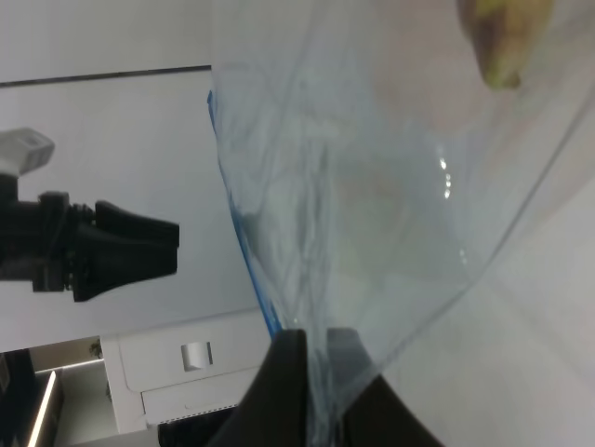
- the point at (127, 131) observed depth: 55.1 cm.
